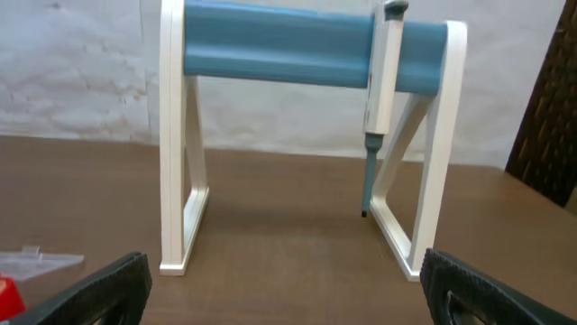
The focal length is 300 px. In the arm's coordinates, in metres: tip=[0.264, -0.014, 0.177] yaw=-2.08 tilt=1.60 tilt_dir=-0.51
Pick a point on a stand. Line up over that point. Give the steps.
Stand: pixel (280, 45)
Spot straight below the gripper: below the image
Gap right in the image ≈ -0.014 m
Gap up in the image ≈ 0.239 m
Image right, in the arm's axes = (cos(yaw), sin(yaw)) = (cos(-2.08), sin(-2.08)) = (-0.487, -0.873)
Image up, in the arm's axes = (-sin(yaw), cos(yaw)) = (0.873, -0.487)
Move = gap right × image right + gap up × image up = -0.014 × (-0.487, -0.873) + 0.239 × (0.873, -0.487) = (0.215, -0.104) m
Target = tip + move = (0.264, -0.014) + (0.215, -0.104) = (0.479, -0.118) m
Length of the move = √(0.215² + (-0.104)²) = 0.239 m
Lined up to begin with (within 0.02 m)? 0.239 ≥ 0.02, so no
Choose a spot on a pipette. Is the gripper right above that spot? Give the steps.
Pipette: pixel (379, 100)
Spot straight below the gripper: below the image
Gap right in the image ≈ 0.084 m
Gap up in the image ≈ 0.206 m
Image right, in the arm's axes = (cos(yaw), sin(yaw)) = (cos(-2.08), sin(-2.08)) = (-0.487, -0.873)
Image up, in the arm's axes = (-sin(yaw), cos(yaw)) = (0.873, -0.487)
Move = gap right × image right + gap up × image up = 0.084 × (-0.487, -0.873) + 0.206 × (0.873, -0.487) = (0.139, -0.174) m
Target = tip + move = (0.264, -0.014) + (0.139, -0.174) = (0.403, -0.188) m
Length of the move = √(0.139² + (-0.174)²) = 0.223 m
Lined up (within 0.02 m)? 0.223 ≥ 0.02, so no
